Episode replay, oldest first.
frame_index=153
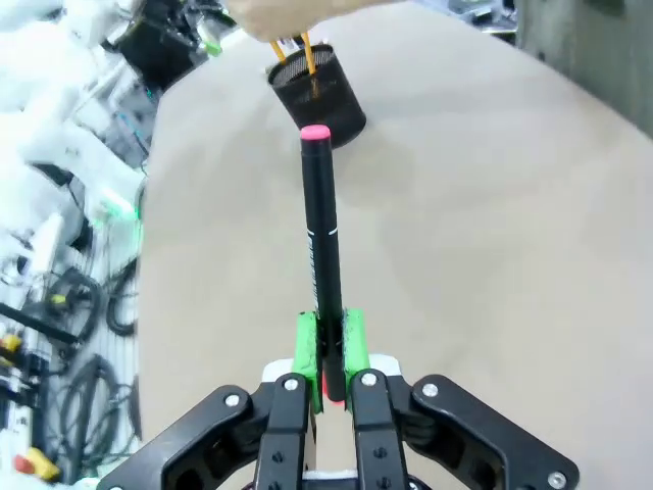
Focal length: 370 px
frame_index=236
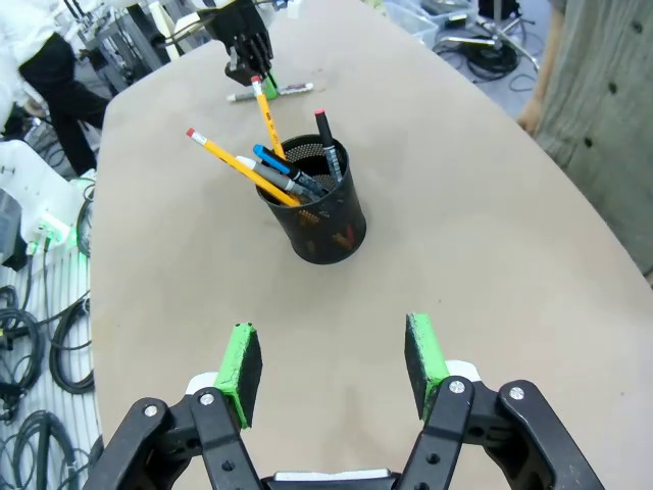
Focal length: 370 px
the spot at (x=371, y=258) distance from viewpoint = 358 mm
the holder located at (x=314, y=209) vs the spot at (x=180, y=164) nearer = The holder located at (x=314, y=209)
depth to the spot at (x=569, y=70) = 406 mm
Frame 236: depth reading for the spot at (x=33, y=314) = 625 mm
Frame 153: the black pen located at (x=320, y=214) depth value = 114 mm
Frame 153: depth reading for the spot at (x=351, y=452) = 235 mm
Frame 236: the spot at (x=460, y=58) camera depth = 1726 mm
